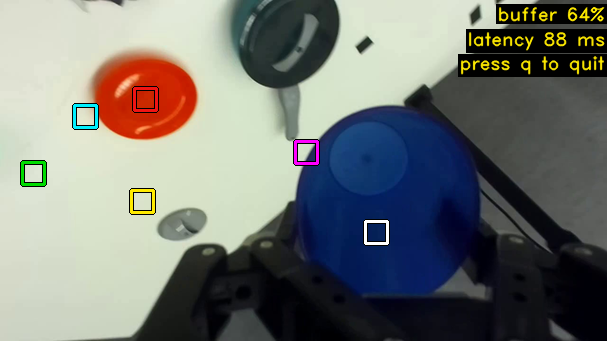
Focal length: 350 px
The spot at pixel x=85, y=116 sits 34.0 cm from the camera.
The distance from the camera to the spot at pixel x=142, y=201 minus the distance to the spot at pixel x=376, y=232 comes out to 30.2 cm.
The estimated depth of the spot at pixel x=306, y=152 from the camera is 55.2 cm.
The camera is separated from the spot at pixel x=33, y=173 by 36.0 cm.
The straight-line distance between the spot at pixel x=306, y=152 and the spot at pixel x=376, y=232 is 39.7 cm.
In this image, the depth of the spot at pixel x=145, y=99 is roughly 34.7 cm.
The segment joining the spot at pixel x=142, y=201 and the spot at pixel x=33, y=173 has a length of 12.7 cm.
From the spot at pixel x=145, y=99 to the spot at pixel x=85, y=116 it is 5.8 cm.
